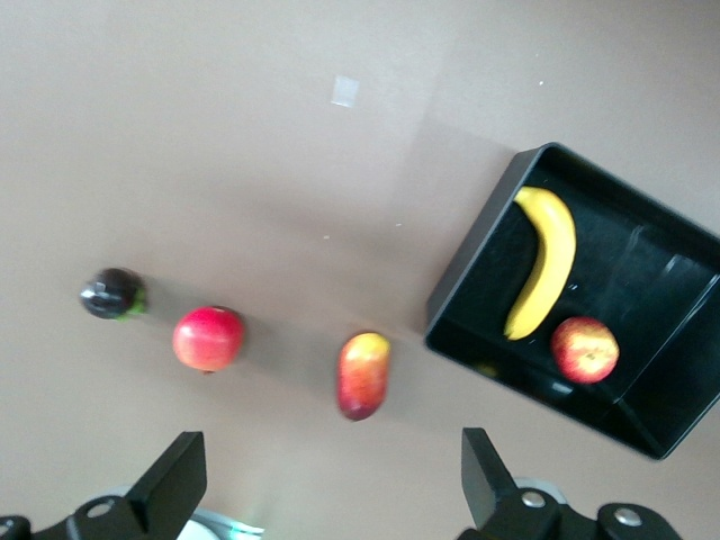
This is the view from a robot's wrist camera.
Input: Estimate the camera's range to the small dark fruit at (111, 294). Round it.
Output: 52 cm or so.
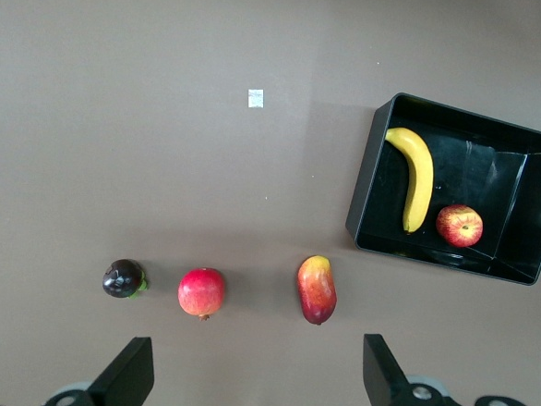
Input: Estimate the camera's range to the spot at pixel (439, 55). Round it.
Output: 61 cm or so.
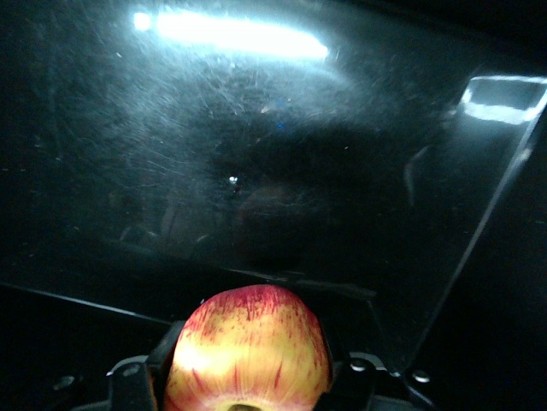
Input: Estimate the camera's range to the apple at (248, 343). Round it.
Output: 12 cm or so.
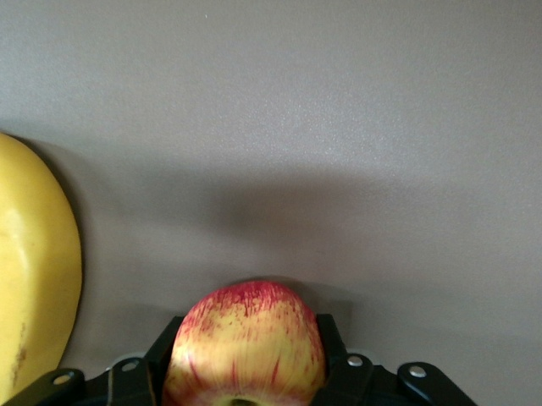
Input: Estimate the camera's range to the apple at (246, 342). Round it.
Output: 12 cm or so.
